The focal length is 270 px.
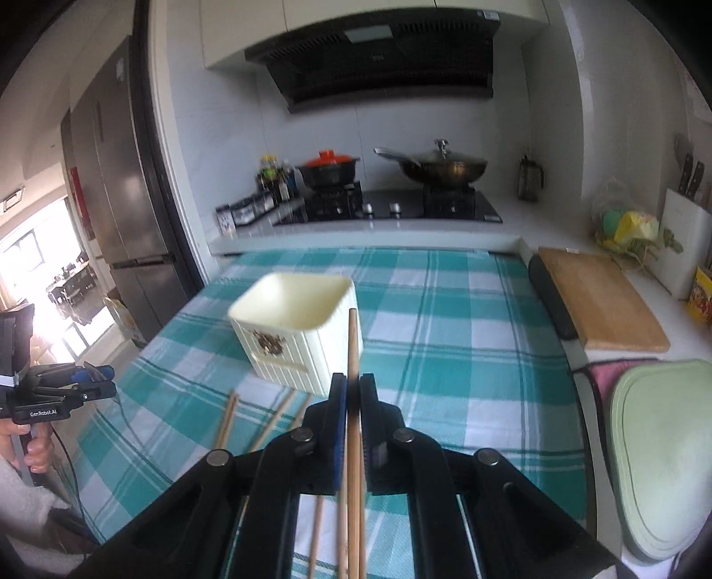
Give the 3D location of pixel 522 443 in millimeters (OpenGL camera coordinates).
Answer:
(213, -169, -260)

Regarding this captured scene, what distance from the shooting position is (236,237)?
89.7 centimetres

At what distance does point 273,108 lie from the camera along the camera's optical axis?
1.047 meters

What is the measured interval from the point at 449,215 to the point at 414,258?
9.04 inches

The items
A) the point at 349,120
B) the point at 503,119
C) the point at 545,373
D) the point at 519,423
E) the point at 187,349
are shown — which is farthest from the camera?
the point at 349,120

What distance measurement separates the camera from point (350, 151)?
1115 millimetres

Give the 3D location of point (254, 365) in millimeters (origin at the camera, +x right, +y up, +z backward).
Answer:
(-150, -90, -401)

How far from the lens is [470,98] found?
0.819 metres

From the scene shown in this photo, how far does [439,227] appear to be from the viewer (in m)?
0.698

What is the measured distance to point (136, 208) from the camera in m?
0.828

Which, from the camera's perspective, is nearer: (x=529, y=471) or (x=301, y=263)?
(x=529, y=471)

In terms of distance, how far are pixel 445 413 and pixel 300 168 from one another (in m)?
0.952

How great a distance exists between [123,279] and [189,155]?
942mm

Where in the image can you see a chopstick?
[353,352]

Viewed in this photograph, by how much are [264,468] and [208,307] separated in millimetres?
664

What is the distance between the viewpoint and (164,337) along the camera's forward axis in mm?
550

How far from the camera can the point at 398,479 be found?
0.065 m

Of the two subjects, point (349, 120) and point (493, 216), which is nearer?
point (493, 216)
